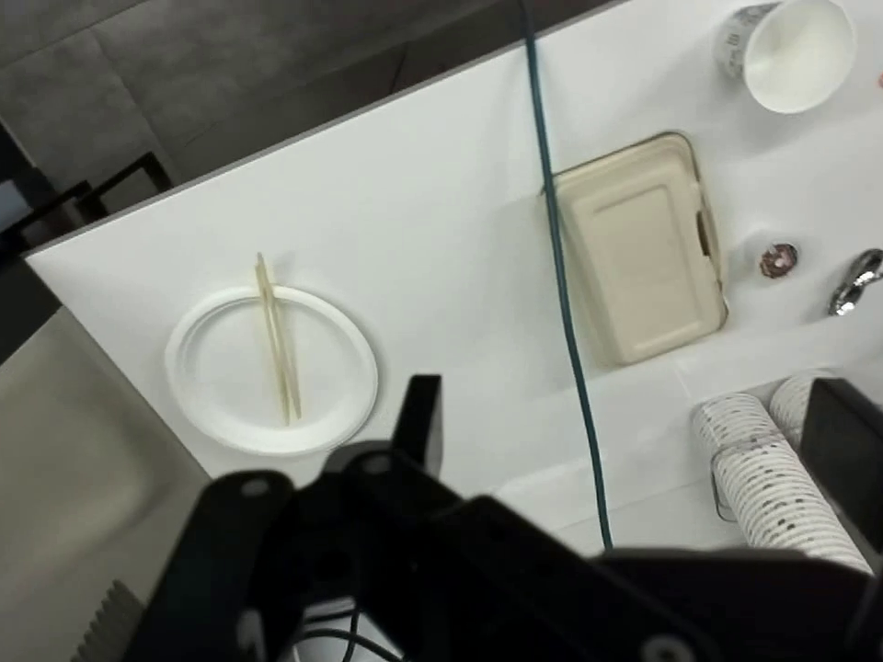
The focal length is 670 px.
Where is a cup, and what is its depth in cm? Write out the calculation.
Position in the image: (786, 44)
Opposite edges: (716, 57), (854, 57)
Size in the image = 854 − 716 = 138 px
True size ≈ 12.0 cm
Depth = focal length × true size / size in the image = 670 × 12.0 / 138 = 58.3 cm
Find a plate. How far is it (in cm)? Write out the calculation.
Position in the image: (218, 359)
Opposite edges: (166, 371), (377, 371)
Size in the image = 377 − 166 = 211 px
True size ≈ 22.5 cm
Depth = focal length × true size / size in the image = 670 × 22.5 / 211 = 71.4 cm
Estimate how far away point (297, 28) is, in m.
1.33
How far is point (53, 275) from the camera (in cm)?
69.1
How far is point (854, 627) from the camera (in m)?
0.07
